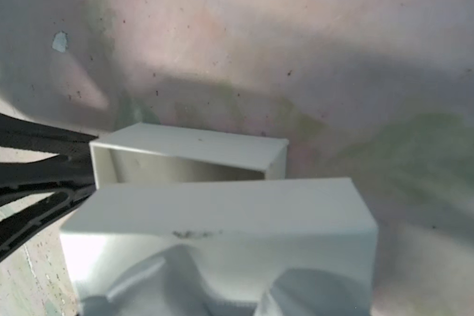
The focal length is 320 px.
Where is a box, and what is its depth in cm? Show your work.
Pixel: (201, 265)
Edges: (77, 295), (371, 292)
Span in pixels = sqrt((371 - 77)^2 + (295 - 292)^2) = 294 px
Real span ≈ 6.3 cm
Depth = focal length * real span / span in pixels = 320 * 6.3 / 294 = 6.9 cm
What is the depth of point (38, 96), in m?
0.18
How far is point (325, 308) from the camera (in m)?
0.07
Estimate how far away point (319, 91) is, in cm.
11.4
